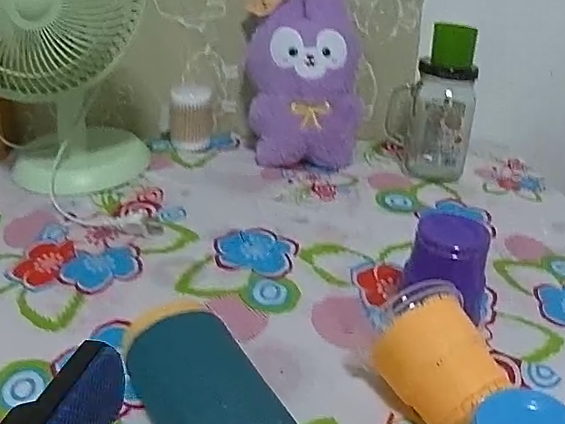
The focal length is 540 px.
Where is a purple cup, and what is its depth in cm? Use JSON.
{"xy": [449, 260], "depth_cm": 35.6}
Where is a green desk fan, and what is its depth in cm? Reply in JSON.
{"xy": [46, 37], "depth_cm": 42.5}
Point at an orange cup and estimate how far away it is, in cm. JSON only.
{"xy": [440, 369], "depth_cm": 28.5}
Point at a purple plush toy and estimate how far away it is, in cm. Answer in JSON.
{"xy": [304, 89], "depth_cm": 61.5}
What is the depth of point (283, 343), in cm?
36.6
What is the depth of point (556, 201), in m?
0.634
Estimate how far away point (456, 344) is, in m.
0.294
